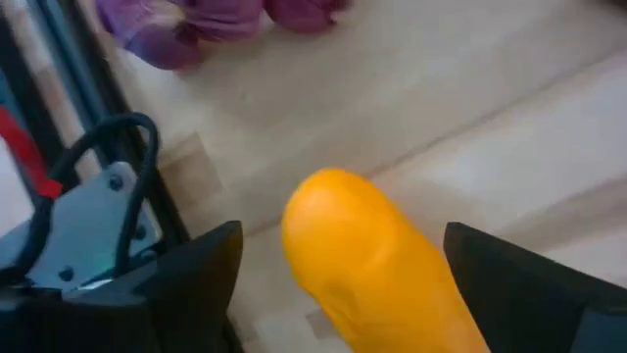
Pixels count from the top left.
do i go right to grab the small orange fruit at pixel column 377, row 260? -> Yes
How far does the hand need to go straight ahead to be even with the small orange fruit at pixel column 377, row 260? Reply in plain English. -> The gripper's remaining advance to be level with the small orange fruit at pixel column 377, row 260 is 17mm.
